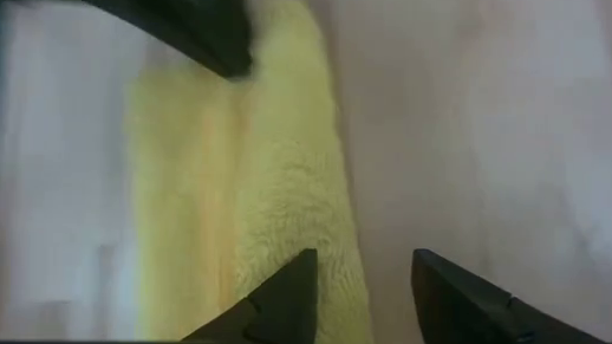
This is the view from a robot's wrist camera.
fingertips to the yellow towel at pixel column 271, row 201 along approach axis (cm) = 2.4
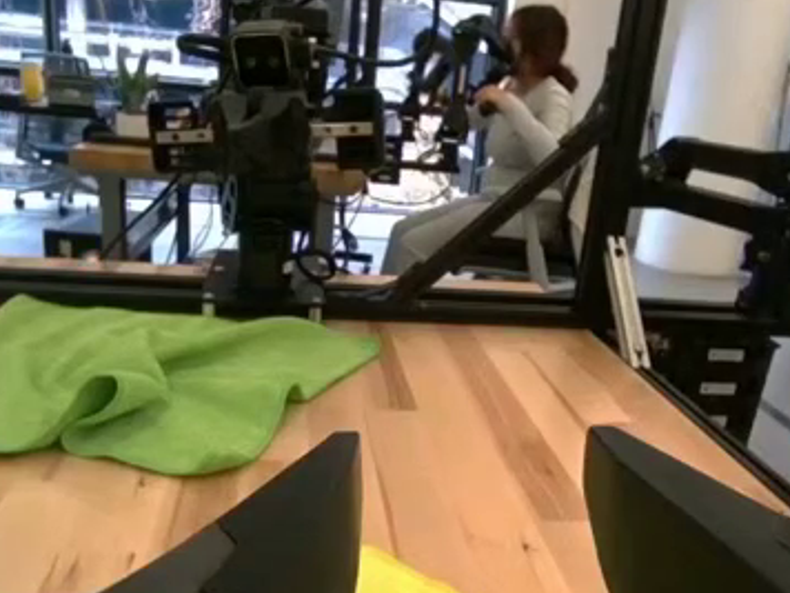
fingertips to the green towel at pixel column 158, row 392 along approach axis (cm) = 34.9
